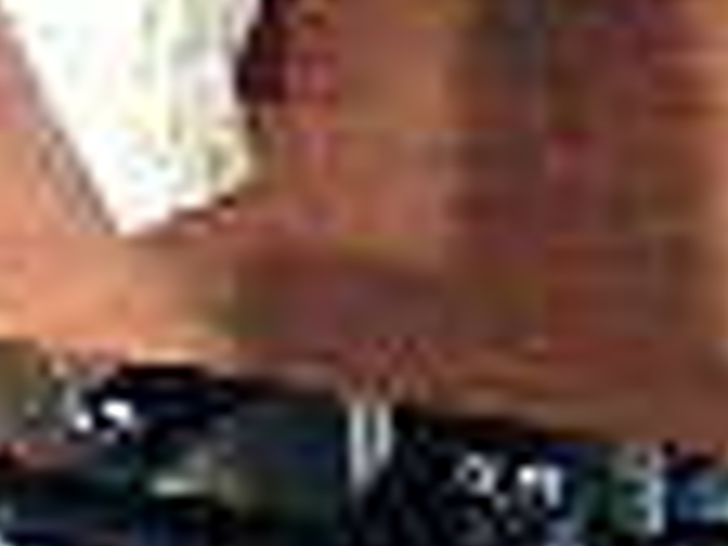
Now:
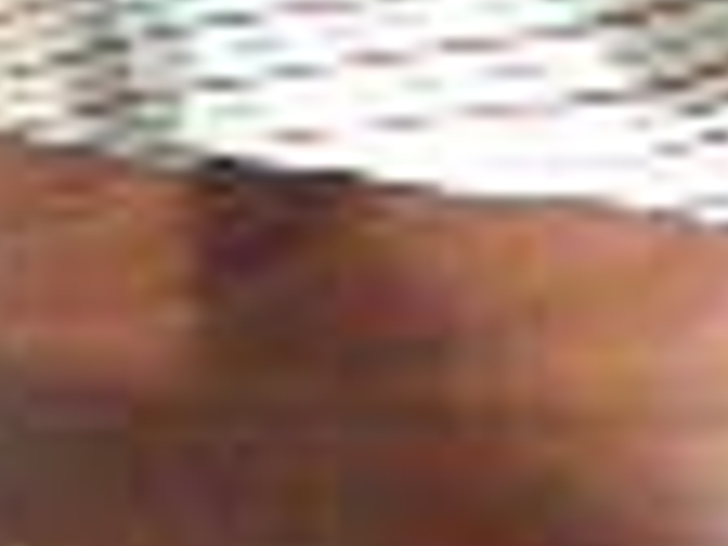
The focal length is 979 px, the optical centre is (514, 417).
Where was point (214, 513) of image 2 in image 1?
[556, 344]
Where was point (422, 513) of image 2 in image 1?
[685, 358]
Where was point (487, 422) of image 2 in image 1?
out of view
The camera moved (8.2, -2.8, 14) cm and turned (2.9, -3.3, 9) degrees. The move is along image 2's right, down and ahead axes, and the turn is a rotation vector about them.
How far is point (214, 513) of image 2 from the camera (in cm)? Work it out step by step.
Match in image 1: (556, 344)
Lens distortion: too large to triangulate
Estimated depth ≈ 16.9 cm
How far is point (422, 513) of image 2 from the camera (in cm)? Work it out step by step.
Match in image 1: (685, 358)
Lens distortion: small
Corrected for the turn = (685, 358) rotated by (-2.9, 3.3, -9) degrees = (735, 376)
Parallax in x = 735 - 422 = 313 px
Pixels from centre = 735 - 514 = 221 px
Depth = (focal length · move right - pixels from centre · move ahead) / parallax = (979 · 8.2 - 221 · 14) / 313 = (8027.8 - 3094) / 313 = 4933.8 / 313 = 15.8 cm
